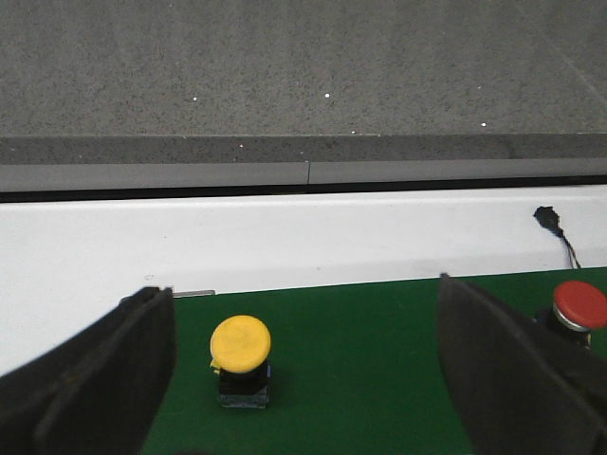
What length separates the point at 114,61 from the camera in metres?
0.608

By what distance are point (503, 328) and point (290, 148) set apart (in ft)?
1.488

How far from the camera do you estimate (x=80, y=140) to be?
502 mm

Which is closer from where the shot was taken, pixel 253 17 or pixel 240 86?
pixel 240 86

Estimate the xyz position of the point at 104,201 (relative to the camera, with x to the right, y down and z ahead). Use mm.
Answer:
(-241, -6, 566)

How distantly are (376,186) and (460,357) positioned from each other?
51.0cm

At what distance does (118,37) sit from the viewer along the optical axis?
0.649m

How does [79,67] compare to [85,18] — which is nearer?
[79,67]

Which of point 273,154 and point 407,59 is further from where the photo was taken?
point 407,59

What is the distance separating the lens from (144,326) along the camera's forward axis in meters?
0.093

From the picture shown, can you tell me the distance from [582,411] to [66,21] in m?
0.775

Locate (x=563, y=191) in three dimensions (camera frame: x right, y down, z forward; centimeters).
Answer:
(34.0, -2.0, 61.4)

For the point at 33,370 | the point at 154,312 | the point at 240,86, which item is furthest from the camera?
the point at 240,86

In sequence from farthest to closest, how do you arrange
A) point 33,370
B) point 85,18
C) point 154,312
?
point 85,18 → point 154,312 → point 33,370

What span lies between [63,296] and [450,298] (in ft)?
1.516

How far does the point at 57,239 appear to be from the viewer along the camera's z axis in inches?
20.55

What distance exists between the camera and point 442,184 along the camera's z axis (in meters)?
0.612

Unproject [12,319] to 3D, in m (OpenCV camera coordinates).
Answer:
(-0.281, 0.109, 0.452)

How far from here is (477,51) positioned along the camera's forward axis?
0.670 meters

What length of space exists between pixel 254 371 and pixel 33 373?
0.243 metres

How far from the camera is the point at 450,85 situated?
60.3cm

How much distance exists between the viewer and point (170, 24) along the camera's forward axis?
26.96 inches

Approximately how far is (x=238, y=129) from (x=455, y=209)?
0.932 ft
